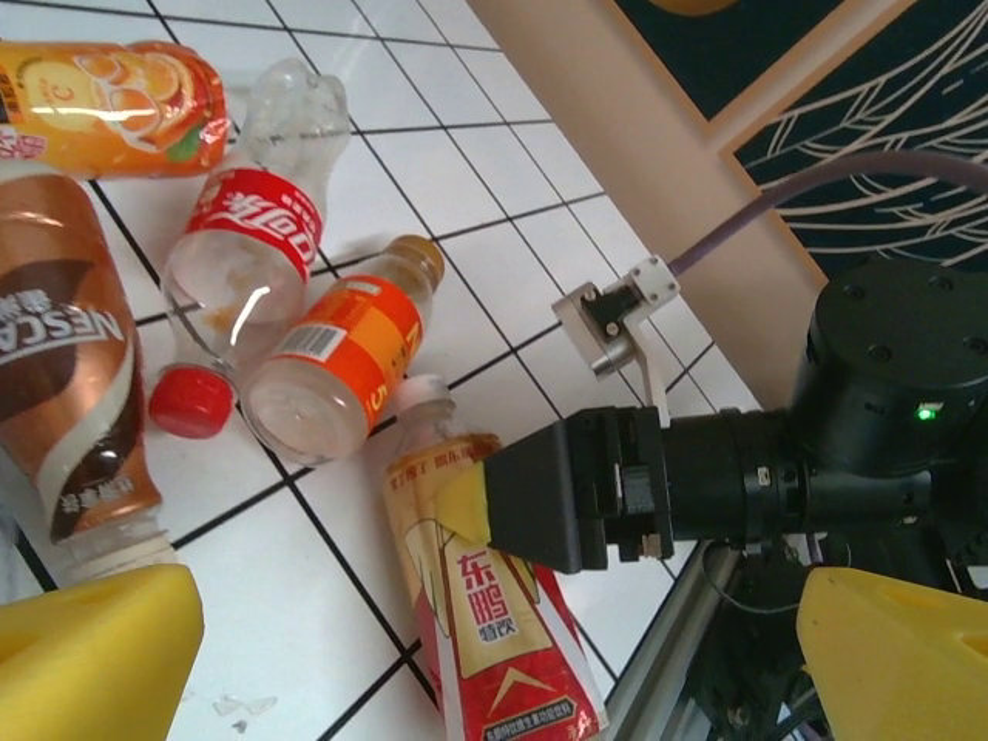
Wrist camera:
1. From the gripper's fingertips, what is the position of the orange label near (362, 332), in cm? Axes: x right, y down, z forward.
(-6.1, -5.3, 18.9)
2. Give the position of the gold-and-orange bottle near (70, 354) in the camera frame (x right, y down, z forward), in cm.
(-14.5, -0.7, 20.8)
